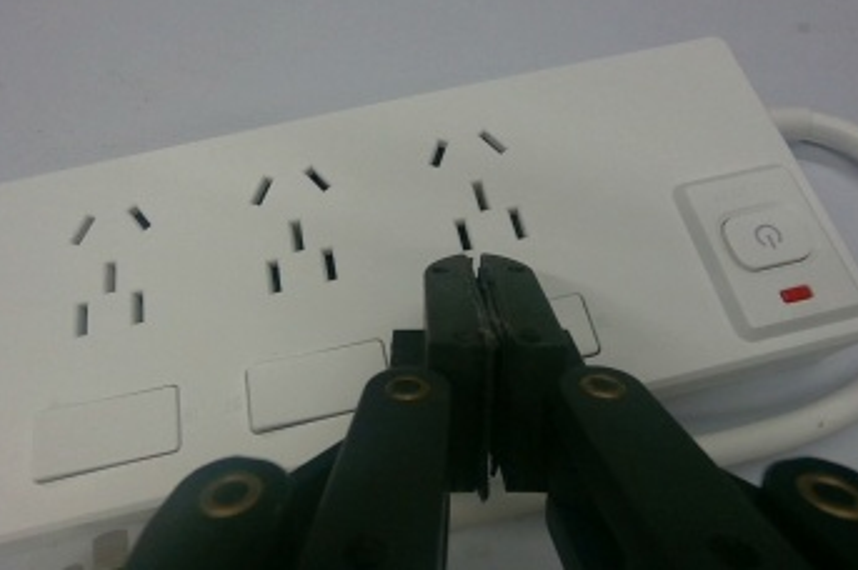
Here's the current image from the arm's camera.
**Compared with the power strip, which side is the power button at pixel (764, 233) on in the image, left or right?**
Right

**Is the power button narrow enough relative to a 4 cm gripper opening?**
Yes

